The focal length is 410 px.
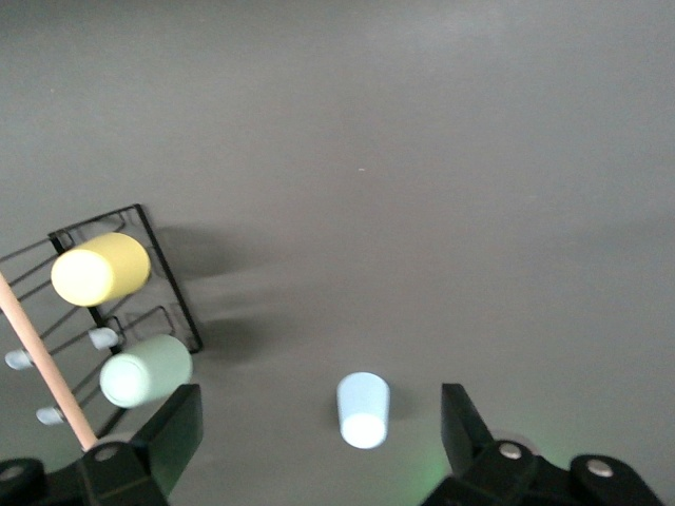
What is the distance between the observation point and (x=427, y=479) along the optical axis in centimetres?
67.6

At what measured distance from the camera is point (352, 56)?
0.472 meters

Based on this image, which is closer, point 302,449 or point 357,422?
point 357,422

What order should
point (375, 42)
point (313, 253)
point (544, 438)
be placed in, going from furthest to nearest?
1. point (544, 438)
2. point (313, 253)
3. point (375, 42)

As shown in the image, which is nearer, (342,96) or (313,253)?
(342,96)

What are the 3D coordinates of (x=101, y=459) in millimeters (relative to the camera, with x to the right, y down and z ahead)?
(-62, 53, 104)

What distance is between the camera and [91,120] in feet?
1.640

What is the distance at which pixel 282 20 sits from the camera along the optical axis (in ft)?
1.511

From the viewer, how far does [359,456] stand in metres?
0.664

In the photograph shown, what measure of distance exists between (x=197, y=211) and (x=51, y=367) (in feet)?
0.779

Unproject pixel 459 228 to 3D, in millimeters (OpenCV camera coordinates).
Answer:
(156, -35, 537)

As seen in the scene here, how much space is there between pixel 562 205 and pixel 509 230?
0.072 m

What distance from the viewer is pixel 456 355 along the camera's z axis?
0.599m

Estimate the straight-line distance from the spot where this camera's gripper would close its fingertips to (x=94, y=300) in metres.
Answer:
0.339

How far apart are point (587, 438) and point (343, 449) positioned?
0.391 m

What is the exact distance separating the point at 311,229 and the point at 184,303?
214 millimetres

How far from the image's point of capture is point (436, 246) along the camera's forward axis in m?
0.545

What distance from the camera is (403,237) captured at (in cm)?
54.2

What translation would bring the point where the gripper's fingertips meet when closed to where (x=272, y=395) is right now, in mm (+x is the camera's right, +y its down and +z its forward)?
(-94, 158, 463)

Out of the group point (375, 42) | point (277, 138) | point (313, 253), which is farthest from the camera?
point (313, 253)

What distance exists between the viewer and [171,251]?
1.819 feet

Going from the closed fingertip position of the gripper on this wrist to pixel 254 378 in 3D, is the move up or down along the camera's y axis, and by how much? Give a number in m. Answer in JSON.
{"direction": "down", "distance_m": 0.129}

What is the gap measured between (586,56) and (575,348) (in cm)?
39.2

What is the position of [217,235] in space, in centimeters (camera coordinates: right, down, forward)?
(-16.4, -2.5, 54.6)

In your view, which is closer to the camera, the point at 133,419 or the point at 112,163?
the point at 112,163

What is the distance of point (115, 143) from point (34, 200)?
0.142 meters

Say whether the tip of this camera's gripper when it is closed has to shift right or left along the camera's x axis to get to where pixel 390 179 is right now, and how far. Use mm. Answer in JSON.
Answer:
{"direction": "right", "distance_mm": 74}
